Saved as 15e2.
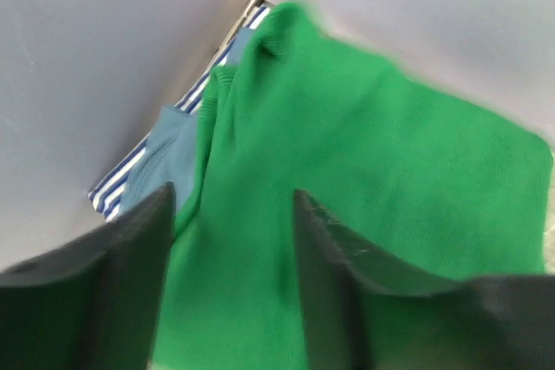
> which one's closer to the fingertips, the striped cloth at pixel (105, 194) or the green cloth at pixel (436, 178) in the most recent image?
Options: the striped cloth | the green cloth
the green cloth
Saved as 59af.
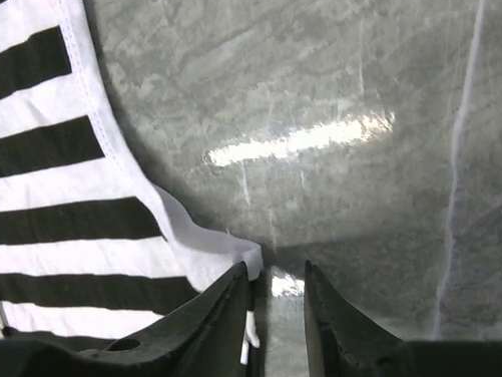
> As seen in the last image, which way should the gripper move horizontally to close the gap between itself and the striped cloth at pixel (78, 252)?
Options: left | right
left
